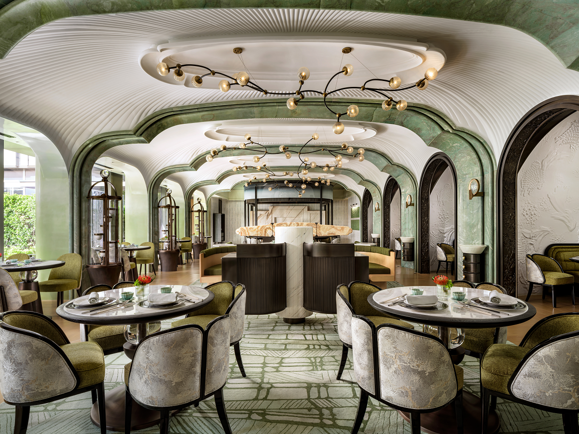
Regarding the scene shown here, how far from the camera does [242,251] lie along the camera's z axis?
4.78 meters

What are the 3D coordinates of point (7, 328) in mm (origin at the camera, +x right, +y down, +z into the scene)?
(-1587, 629, 1903)

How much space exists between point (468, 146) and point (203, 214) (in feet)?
42.3

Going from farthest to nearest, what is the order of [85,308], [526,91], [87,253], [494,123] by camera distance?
1. [87,253]
2. [494,123]
3. [526,91]
4. [85,308]

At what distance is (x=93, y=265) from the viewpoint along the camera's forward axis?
6.60m

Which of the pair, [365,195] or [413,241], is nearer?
[413,241]

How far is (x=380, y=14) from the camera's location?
3.36 metres

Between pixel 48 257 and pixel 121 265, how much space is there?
135 centimetres

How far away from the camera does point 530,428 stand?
2.33m

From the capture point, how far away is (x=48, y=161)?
6383 millimetres

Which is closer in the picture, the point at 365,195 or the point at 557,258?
the point at 557,258

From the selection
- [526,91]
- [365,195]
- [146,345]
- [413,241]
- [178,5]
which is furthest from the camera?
[365,195]

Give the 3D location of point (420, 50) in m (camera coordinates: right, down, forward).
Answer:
(1.53, -1.94, 3.94)

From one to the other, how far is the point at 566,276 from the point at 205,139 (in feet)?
26.7

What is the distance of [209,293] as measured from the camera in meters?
2.84

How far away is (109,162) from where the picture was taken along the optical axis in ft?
30.0

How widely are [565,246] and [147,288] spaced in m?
7.35

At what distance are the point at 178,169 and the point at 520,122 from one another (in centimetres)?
875

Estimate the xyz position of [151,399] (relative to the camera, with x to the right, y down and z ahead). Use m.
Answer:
(-0.80, 1.05, 1.95)

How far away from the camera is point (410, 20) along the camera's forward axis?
11.4ft

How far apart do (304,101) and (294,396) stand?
4534mm

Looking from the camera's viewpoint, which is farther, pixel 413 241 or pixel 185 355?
pixel 413 241

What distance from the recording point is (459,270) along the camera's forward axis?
6.86 meters
